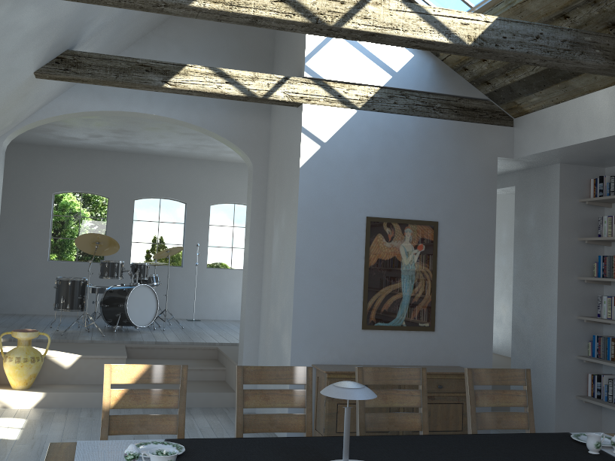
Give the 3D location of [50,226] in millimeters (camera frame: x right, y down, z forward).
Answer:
(-4500, -65, 11536)

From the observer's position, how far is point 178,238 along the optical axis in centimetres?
1221

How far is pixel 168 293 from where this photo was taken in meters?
12.0

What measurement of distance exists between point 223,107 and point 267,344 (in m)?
2.58

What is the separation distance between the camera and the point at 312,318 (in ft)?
20.0

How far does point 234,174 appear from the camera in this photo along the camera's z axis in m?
12.4

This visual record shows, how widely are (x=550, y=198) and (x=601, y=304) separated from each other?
116 centimetres

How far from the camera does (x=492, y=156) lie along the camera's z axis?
6.68 m

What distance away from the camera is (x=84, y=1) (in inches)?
152

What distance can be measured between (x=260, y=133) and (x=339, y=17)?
3.24 meters

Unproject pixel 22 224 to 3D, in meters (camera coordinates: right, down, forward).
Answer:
(-4.91, -0.10, 11.34)

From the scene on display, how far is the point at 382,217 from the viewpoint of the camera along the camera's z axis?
6.30 m

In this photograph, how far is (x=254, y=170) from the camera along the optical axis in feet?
23.9

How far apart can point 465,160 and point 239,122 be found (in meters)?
2.43

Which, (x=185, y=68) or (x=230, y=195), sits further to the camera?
(x=230, y=195)

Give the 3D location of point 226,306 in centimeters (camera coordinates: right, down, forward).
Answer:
(-149, 140, 1232)

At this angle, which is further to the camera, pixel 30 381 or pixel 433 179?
pixel 30 381

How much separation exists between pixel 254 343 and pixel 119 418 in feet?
11.8

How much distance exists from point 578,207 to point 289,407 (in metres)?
4.34

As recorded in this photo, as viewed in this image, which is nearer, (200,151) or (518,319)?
(518,319)

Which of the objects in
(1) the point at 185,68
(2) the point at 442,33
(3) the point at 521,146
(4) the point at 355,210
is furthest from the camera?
(3) the point at 521,146

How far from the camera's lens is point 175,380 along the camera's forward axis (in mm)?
3782

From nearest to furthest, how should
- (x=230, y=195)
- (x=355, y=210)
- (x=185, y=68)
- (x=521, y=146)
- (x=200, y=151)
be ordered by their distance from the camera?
(x=185, y=68)
(x=355, y=210)
(x=521, y=146)
(x=200, y=151)
(x=230, y=195)
